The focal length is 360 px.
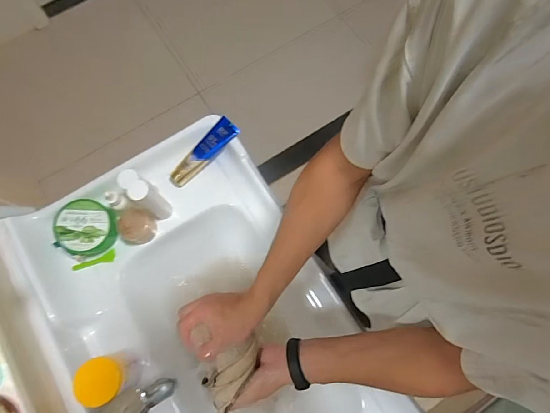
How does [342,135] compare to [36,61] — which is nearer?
[342,135]

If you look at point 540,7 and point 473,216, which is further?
point 473,216

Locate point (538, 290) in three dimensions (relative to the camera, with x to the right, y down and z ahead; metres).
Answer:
(0.188, 0.060, 0.254)

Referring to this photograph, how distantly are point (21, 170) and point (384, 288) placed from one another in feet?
5.141

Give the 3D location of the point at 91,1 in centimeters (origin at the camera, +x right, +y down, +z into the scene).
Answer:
(-96.9, -108.2, 188.0)

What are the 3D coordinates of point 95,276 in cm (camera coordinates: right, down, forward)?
(-35.1, 13.7, 69.5)

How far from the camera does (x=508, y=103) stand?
0.236 m

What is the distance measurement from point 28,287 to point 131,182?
0.258 metres

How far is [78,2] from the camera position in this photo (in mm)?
1895

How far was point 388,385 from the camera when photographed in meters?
0.441

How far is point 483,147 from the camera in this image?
262mm

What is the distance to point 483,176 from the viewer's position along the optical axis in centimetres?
27.1

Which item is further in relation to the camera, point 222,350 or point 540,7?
point 222,350

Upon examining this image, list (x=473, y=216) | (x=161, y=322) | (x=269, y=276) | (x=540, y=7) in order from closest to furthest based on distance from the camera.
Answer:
(x=540, y=7)
(x=473, y=216)
(x=269, y=276)
(x=161, y=322)

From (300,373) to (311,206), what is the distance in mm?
233

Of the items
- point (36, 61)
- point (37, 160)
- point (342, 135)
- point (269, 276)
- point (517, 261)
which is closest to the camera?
point (517, 261)

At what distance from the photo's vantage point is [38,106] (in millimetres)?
1548

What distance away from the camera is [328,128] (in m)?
1.626

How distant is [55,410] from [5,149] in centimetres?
129.5

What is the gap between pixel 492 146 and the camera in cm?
25.6

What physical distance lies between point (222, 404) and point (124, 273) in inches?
13.80

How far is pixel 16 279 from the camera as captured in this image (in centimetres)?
61.1

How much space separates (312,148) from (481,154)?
4.444 ft
